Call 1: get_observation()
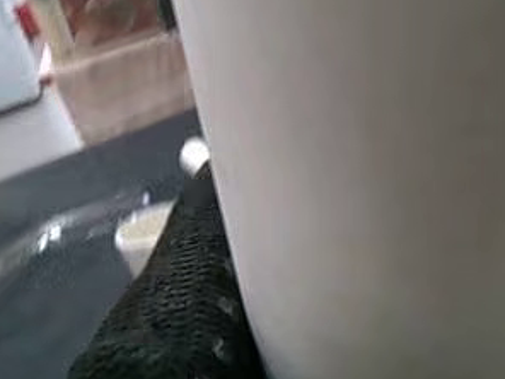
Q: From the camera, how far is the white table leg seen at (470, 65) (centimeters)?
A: 4.7 centimetres
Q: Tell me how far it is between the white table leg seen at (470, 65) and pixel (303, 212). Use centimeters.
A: 1.8 centimetres
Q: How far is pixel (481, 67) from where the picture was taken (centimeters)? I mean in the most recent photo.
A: 4.7 centimetres
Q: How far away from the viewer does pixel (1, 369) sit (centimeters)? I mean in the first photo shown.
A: 53.3 centimetres
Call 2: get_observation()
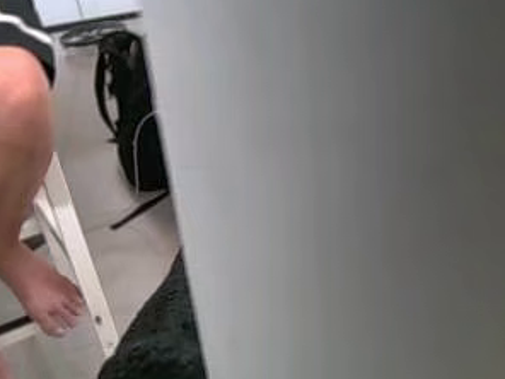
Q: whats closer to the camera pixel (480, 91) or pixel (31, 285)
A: pixel (480, 91)
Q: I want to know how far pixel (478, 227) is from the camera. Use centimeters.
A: 5.1 centimetres
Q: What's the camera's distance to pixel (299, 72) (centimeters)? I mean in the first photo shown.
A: 5.2 centimetres
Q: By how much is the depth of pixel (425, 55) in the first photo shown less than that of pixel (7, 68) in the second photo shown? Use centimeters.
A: 87.9 centimetres
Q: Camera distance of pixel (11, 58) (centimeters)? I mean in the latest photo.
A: 93.5 centimetres
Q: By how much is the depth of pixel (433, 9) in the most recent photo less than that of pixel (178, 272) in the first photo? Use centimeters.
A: 2.1 centimetres
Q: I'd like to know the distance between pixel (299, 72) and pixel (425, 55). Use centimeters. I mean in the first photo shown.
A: 1.0 centimetres
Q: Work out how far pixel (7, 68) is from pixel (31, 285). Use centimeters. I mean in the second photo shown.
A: 31.8 centimetres
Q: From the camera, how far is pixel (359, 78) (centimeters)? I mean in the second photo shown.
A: 4.9 centimetres
